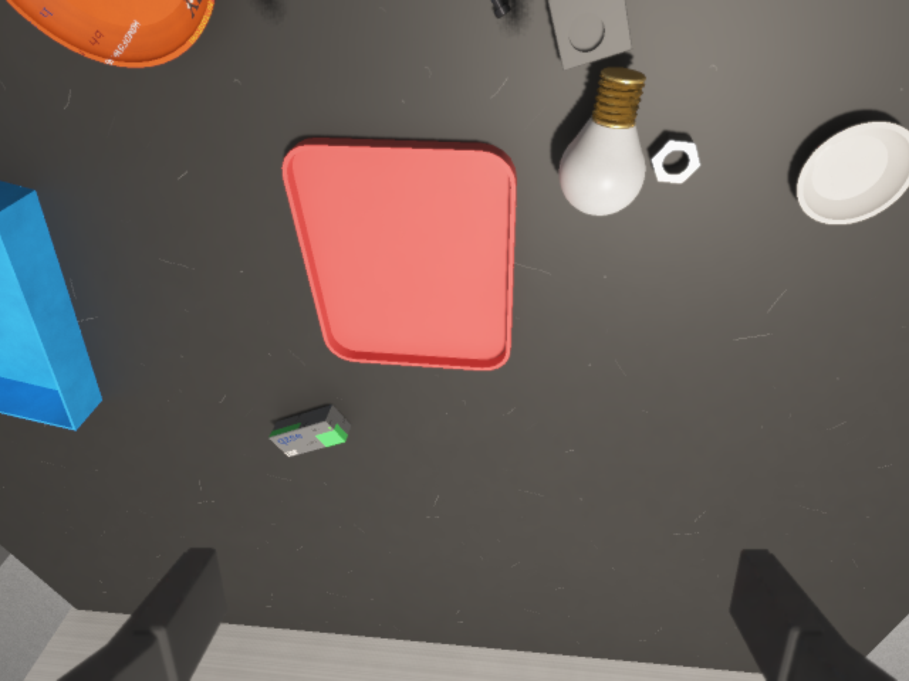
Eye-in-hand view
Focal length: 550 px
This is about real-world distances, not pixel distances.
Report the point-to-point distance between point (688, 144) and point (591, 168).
6.9cm
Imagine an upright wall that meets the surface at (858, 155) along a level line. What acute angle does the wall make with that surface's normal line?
0°
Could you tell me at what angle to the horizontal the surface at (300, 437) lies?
2°
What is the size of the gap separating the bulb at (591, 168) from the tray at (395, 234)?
3.1cm
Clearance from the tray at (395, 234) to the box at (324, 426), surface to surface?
8.1cm
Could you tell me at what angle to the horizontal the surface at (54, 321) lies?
90°
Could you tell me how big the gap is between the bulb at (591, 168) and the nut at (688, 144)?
0.8cm
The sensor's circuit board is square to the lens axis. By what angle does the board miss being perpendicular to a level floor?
49°
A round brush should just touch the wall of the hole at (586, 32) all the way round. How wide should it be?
1.9cm
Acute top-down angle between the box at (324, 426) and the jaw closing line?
27°
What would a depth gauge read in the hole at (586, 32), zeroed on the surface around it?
0.4cm
